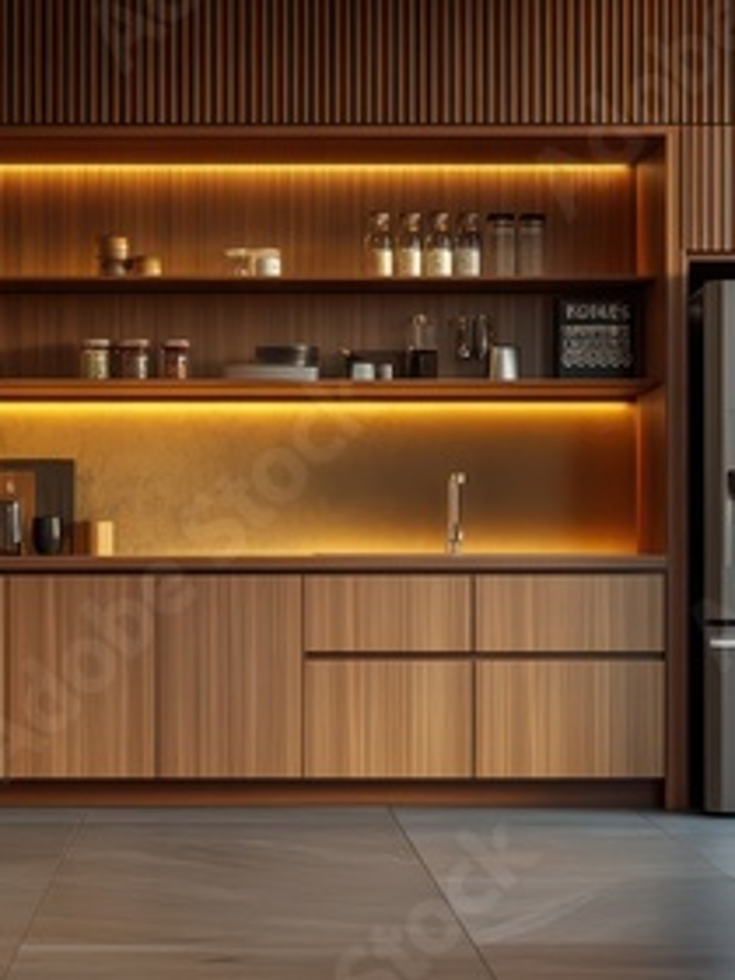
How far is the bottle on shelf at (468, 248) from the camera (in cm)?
803.1
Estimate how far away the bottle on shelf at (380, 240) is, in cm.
805.5
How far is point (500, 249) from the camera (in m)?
8.125
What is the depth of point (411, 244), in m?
8.039
